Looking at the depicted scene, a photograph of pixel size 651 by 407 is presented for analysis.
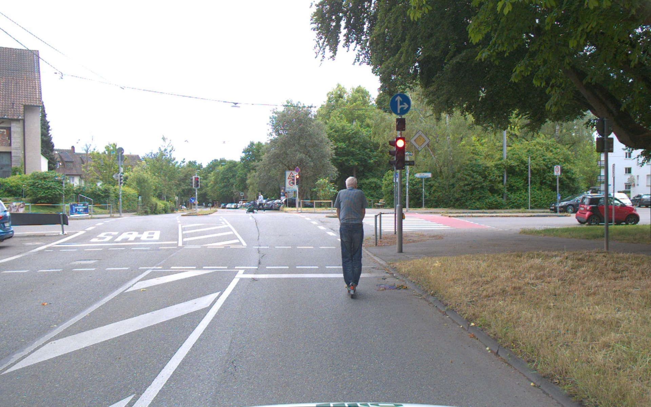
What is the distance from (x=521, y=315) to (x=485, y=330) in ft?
1.50

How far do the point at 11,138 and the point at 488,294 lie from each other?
4740 cm

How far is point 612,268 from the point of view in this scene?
9.05 m

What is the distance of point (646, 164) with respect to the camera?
1960cm

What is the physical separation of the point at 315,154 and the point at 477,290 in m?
47.0

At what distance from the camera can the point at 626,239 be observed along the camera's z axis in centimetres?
1618

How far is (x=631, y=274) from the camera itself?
8271 mm

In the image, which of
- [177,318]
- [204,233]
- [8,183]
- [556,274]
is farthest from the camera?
[8,183]

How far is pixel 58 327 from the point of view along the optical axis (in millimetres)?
6761

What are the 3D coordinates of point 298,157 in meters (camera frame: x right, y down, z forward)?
(-3.19, -3.96, 53.30)

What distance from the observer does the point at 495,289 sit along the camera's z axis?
7737mm

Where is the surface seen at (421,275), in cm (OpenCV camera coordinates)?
(162, 127, 974)

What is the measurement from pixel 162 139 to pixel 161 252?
2031 inches

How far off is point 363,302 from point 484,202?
39.4 meters

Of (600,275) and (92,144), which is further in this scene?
(92,144)

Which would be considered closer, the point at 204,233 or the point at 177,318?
the point at 177,318

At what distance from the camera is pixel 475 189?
45993 mm

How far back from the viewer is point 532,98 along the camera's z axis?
18695mm

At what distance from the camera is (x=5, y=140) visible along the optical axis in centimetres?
4475

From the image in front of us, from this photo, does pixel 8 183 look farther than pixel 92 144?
No

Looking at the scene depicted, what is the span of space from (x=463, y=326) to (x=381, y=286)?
3.45 m

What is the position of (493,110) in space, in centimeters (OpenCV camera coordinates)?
(566, -298, 1908)

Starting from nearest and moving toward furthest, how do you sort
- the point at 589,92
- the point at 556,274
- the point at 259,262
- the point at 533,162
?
the point at 556,274, the point at 259,262, the point at 589,92, the point at 533,162
